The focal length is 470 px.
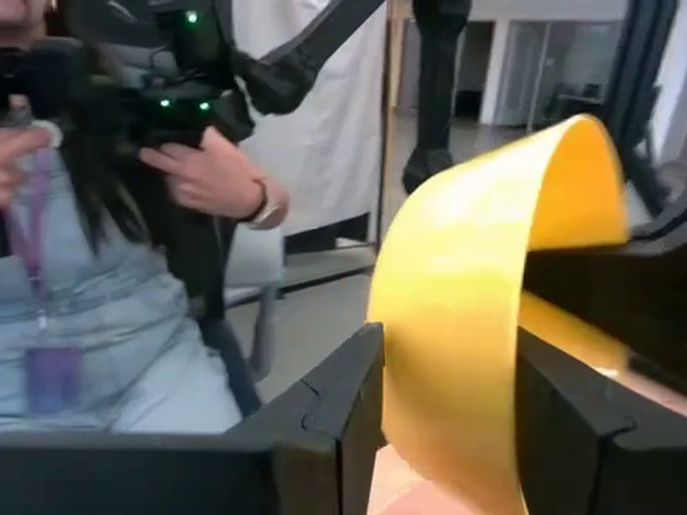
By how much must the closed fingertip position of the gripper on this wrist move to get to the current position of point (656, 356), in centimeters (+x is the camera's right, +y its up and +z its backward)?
(8.7, -1.6, -4.2)

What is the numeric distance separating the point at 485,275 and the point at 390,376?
35 mm

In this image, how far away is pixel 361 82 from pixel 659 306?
2545 mm

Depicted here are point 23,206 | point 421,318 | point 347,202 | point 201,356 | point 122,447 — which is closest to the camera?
point 122,447

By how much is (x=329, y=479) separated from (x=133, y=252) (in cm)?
61.9

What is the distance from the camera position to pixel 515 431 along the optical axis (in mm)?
86

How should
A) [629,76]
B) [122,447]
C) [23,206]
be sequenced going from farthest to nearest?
[23,206], [629,76], [122,447]

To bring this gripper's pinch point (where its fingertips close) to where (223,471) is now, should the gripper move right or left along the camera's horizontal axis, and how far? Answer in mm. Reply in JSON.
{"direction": "left", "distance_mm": 30}

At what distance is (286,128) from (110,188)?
182.5 centimetres

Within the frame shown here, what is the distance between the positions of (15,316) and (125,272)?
11.7 cm

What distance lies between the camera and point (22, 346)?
0.55m

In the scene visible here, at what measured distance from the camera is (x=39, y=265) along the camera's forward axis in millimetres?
535

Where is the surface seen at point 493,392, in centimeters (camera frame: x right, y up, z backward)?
(2.9, -2.6, -8.8)

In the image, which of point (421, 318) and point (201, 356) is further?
point (201, 356)

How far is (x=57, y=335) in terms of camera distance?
55.9 centimetres

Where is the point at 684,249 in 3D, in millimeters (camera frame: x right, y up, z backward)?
(109, 3, -138)

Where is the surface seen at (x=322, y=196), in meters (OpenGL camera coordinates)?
(-0.106, 0.335, -2.587)

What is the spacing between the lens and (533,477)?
79 mm

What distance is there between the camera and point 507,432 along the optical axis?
8.7 cm

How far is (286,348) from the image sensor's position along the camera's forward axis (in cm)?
189.1

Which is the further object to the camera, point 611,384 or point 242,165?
point 242,165

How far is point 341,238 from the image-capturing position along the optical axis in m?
2.85

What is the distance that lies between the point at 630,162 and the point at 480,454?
0.43m

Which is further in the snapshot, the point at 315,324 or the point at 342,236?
the point at 342,236

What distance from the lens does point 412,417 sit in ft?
0.35

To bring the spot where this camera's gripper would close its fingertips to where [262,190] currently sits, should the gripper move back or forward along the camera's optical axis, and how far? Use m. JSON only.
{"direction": "forward", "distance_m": 0.484}

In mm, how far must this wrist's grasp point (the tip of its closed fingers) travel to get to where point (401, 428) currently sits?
23
